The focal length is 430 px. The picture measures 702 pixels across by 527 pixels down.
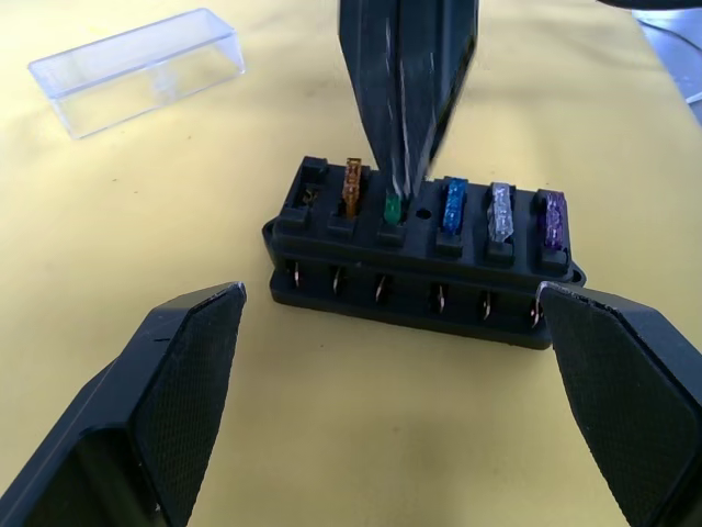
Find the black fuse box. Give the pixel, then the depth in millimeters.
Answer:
(423, 258), 128 millimeters

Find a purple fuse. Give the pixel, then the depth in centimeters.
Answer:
(553, 219), 12.9 centimeters

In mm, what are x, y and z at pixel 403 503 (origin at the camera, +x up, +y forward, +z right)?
(-62, 111, 14)

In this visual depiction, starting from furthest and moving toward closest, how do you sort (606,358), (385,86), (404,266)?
(404,266) → (385,86) → (606,358)

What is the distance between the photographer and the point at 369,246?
131mm

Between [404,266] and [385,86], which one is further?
[404,266]

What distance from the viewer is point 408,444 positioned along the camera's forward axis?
120mm

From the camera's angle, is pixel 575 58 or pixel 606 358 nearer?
pixel 606 358

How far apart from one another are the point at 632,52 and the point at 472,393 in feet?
0.77

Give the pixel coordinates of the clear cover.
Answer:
(137, 71)

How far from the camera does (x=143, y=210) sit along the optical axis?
175mm

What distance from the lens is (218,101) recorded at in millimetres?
217

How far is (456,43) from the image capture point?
0.330 feet

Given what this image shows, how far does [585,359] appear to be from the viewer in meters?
0.08

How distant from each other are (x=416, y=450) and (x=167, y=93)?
204mm

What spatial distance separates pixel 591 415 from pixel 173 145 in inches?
7.53

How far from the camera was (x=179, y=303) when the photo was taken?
81mm

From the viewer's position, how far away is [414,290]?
0.461ft

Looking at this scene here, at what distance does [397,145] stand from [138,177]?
0.418ft

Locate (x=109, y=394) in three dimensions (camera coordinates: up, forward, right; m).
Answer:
(-0.018, 0.060, -0.033)
